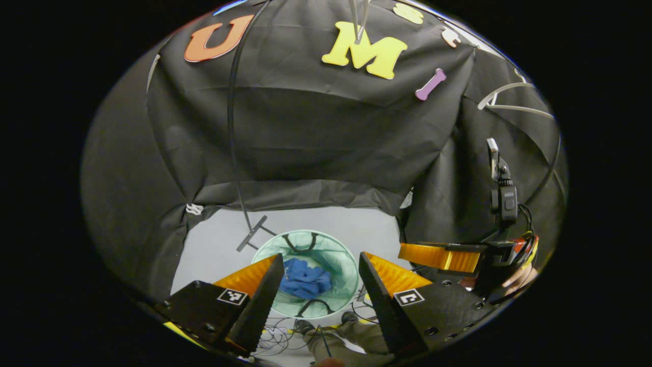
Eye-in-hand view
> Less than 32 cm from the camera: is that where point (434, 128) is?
nope
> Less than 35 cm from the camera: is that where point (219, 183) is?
nope
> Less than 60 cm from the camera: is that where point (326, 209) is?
nope
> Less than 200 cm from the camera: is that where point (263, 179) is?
yep
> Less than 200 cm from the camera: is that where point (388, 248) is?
yep
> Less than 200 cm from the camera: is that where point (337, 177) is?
yep
